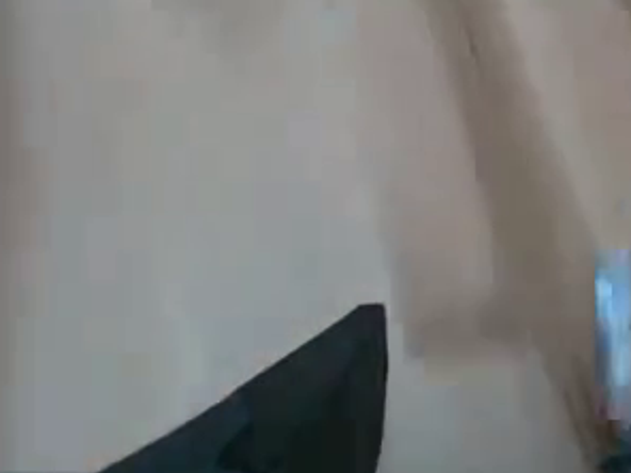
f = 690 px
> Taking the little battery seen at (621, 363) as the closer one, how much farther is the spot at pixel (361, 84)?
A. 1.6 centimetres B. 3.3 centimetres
B
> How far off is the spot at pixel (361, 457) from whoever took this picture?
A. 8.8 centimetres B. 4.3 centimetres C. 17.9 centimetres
A
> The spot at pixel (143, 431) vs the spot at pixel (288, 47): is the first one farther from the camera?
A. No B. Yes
A
